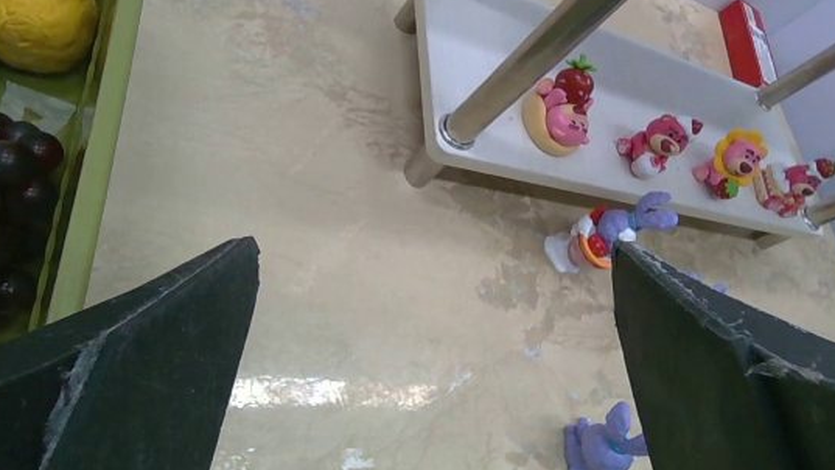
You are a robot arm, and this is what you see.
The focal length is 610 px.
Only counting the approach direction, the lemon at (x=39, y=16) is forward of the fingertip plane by 18.0 cm.
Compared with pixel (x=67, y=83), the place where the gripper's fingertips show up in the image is lower.
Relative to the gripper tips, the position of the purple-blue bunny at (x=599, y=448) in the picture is lower.
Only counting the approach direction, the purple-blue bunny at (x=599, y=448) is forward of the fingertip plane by 4.1 cm.
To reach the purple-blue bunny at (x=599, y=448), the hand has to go right.
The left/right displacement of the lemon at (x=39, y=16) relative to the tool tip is 21.0 cm left.
